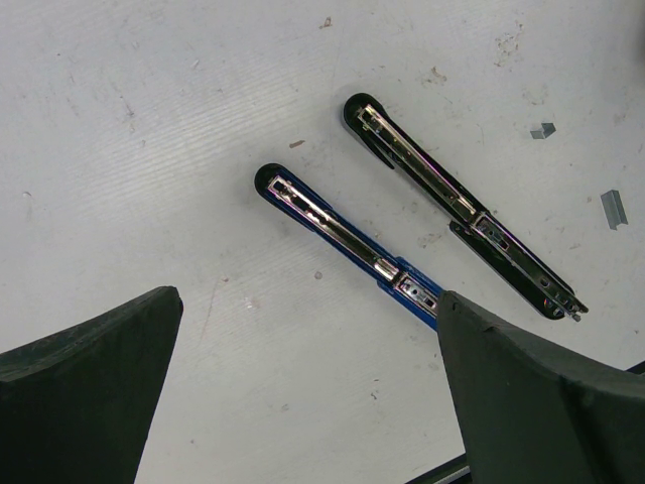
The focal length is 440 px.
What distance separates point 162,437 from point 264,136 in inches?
10.80

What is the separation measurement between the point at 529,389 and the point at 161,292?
0.104 metres

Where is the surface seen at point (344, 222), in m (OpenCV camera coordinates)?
(0.017, -0.015, 0.342)

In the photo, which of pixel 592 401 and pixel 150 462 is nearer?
pixel 592 401

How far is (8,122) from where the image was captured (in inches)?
12.14

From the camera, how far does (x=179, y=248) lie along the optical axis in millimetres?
348

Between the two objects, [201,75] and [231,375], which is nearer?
[201,75]

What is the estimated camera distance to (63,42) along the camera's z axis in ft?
0.997

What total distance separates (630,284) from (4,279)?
55.9 cm

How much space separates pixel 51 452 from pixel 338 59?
0.321 m

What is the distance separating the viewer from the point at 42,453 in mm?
77

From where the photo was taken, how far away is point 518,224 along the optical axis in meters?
0.394

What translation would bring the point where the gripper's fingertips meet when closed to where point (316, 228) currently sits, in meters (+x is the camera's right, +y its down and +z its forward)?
(0.001, -0.029, 0.189)

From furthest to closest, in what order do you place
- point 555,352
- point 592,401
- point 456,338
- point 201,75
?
point 201,75, point 456,338, point 555,352, point 592,401

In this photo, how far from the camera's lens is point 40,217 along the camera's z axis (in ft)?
1.068

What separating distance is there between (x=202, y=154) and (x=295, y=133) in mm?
74

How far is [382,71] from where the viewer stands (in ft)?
1.132

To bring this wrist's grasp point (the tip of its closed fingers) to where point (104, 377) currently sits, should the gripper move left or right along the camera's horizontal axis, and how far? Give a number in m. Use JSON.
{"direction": "left", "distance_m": 0.044}

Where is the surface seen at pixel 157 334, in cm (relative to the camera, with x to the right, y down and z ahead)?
(-4.9, 2.7, 12.9)

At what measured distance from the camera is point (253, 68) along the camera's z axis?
0.329 meters

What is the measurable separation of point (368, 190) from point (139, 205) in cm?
18.2

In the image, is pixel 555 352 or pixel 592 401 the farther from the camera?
pixel 555 352

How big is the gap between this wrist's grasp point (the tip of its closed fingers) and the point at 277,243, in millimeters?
214

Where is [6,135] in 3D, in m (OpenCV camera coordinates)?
(-0.227, -0.076, 0.310)

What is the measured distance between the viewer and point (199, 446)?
15.27 inches

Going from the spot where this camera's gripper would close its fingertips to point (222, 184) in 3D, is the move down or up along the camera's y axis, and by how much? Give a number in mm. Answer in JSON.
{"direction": "up", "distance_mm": 64}

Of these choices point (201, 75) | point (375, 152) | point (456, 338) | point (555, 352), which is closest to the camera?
point (555, 352)
